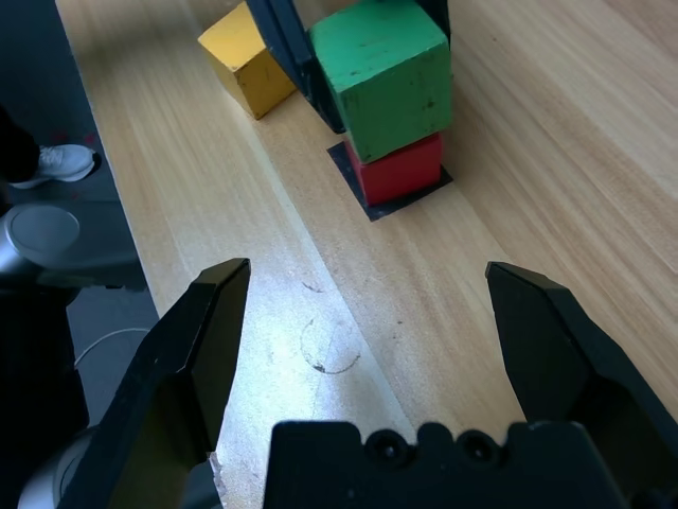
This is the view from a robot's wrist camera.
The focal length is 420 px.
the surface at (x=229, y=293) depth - 11 centimetres.
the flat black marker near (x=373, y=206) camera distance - 22 centimetres.
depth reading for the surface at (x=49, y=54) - 135 centimetres.
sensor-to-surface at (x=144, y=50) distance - 30 centimetres.
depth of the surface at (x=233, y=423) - 19 centimetres.
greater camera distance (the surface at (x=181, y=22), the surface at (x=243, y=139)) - The surface at (x=181, y=22).
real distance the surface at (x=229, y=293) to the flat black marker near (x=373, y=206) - 13 centimetres.
